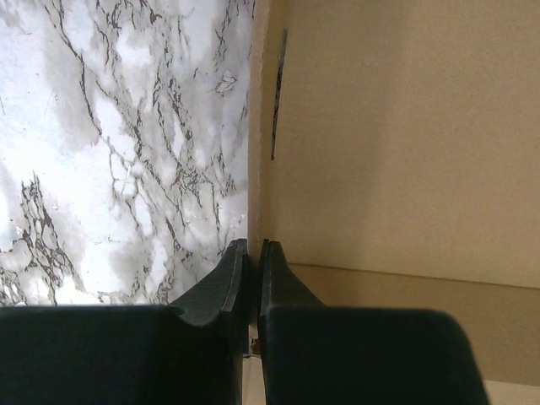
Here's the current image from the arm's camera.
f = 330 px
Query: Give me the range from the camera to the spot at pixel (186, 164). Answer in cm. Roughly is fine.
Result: 17 cm.
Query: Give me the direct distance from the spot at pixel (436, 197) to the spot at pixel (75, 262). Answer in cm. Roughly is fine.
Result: 21 cm.
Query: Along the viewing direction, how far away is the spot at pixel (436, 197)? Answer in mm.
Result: 173 mm.
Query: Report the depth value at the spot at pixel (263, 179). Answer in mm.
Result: 172 mm.
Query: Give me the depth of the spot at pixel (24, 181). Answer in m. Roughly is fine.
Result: 0.18 m.
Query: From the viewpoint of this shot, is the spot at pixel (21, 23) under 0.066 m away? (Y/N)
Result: N.
